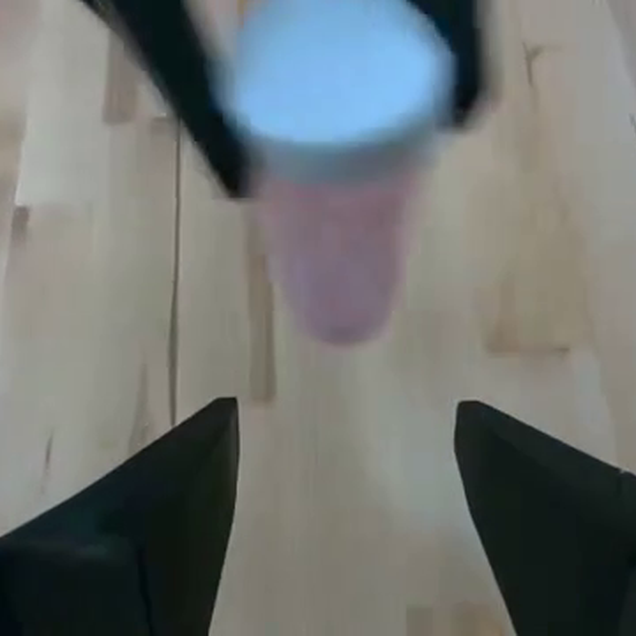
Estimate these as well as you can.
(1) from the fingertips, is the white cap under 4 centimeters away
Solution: no
